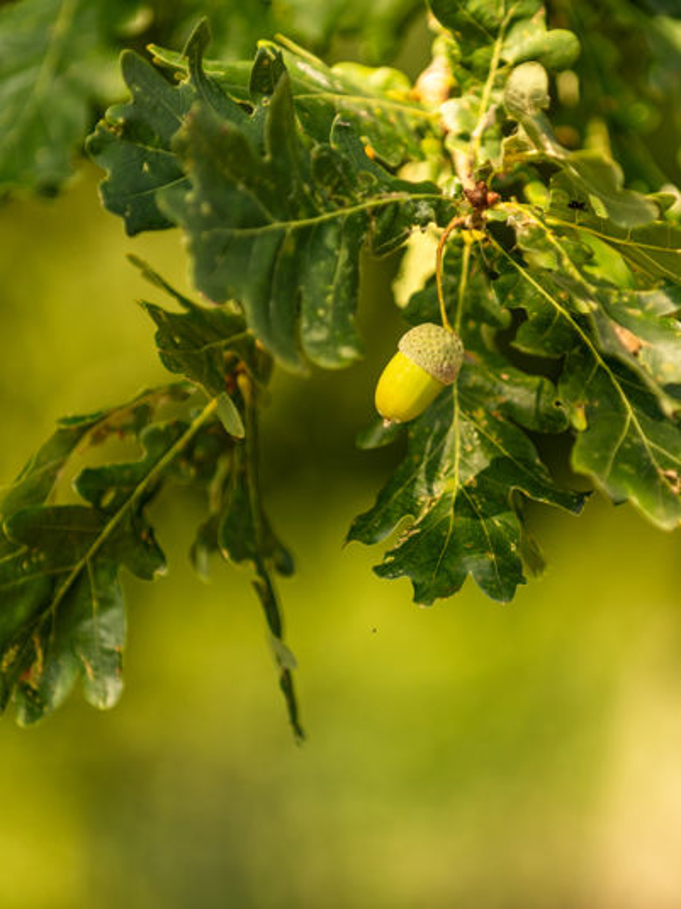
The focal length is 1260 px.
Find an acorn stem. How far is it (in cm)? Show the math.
Location: (440, 265)
Edges: (444, 327), (452, 218)
Size in the image = sqrt((452 - 444)^2 + (327 - 218)^2) = 109 px
Real size: about 2.5 cm
Distance = focal length * real size / size in the image = 1260 * 2.5 / 109 = 28.9 cm
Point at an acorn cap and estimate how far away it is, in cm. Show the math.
Location: (433, 350)
Edges: (408, 332), (457, 369)
Size in the image = sqrt((457 - 408)^2 + (369 - 332)^2) = 61 px
Real size: about 1.3 cm
Distance = focal length * real size / size in the image = 1260 * 1.3 / 61 = 26.9 cm
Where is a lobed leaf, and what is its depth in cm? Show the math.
Location: (467, 485)
Edges: (416, 600), (518, 372)
Size in the image = sqrt((518 - 416)^2 + (600 - 372)^2) = 250 px
Real size: about 5.8 cm
Distance = focal length * real size / size in the image = 1260 * 5.8 / 250 = 29.2 cm
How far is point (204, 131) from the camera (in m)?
0.228
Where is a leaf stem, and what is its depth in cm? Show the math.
Location: (131, 503)
Edges: (43, 619), (216, 398)
Size in the image = sqrt((216 - 43)^2 + (619 - 398)^2) = 281 px
Real size: about 7.2 cm
Distance = focal length * real size / size in the image = 1260 * 7.2 / 281 = 32.3 cm
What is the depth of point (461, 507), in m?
0.292
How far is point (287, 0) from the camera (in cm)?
38.1
